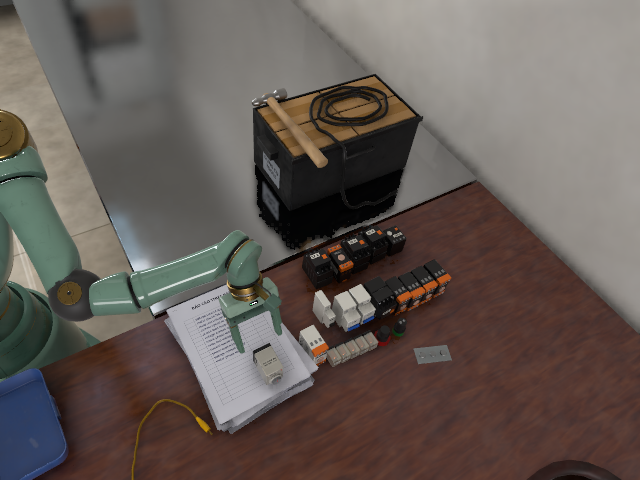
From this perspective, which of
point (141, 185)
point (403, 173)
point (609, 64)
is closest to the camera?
point (609, 64)

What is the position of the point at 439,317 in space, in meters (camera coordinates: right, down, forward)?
(0.302, 0.196, 1.244)

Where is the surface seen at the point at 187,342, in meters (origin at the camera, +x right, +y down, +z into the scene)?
(-0.293, 0.227, 1.090)

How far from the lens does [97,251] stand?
7.159 feet

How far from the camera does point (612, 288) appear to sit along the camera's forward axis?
131.0cm

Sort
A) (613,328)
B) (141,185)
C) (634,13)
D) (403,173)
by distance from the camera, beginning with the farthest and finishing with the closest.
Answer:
(403,173) > (141,185) > (613,328) > (634,13)

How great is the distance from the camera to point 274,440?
102.4cm

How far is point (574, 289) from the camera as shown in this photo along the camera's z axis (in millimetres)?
1338

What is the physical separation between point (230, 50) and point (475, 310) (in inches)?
52.18

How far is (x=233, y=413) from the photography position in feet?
3.292

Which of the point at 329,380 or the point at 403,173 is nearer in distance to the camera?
the point at 329,380

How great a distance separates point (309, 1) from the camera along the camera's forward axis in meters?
2.087

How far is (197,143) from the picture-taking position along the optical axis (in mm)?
1548

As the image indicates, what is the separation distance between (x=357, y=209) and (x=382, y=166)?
16.6cm

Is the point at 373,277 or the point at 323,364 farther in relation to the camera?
the point at 373,277

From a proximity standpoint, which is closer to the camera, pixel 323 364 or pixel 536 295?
pixel 323 364

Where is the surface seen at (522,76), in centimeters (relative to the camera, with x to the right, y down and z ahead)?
(54.0, -43.6, 131.4)

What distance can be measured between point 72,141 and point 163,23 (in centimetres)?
99.0

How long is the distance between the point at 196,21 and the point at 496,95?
125.3 centimetres

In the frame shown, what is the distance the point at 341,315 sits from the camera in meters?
1.161

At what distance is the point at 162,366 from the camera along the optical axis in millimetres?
1100

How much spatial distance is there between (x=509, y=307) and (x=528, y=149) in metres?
0.451

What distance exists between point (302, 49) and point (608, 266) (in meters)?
1.328
